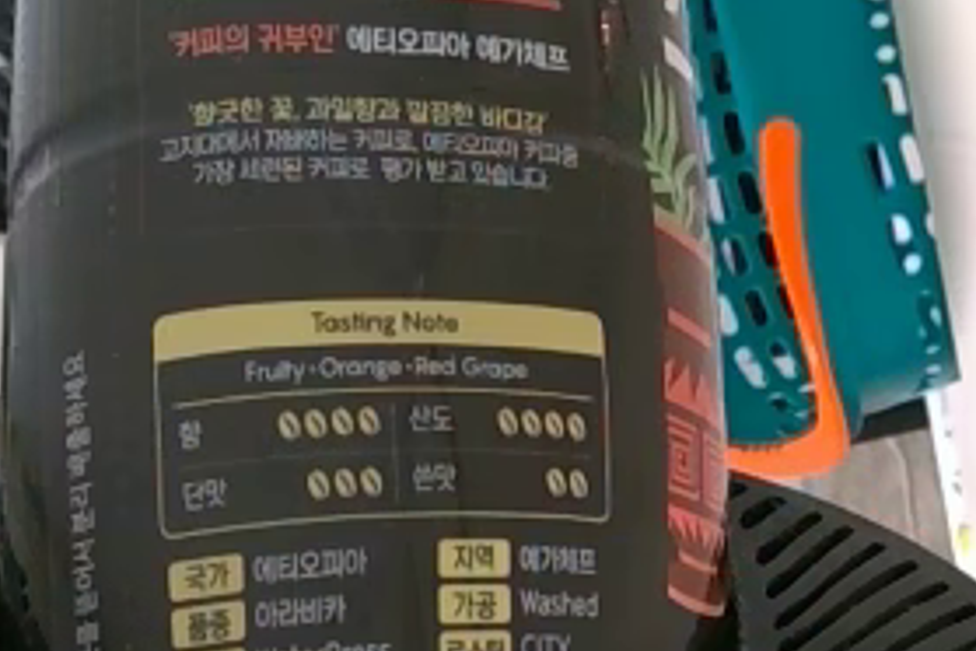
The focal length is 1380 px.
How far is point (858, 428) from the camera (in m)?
0.589
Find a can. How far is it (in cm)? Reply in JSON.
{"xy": [365, 435], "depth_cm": 9.4}
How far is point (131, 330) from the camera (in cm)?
9.6
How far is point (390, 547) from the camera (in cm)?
9.3
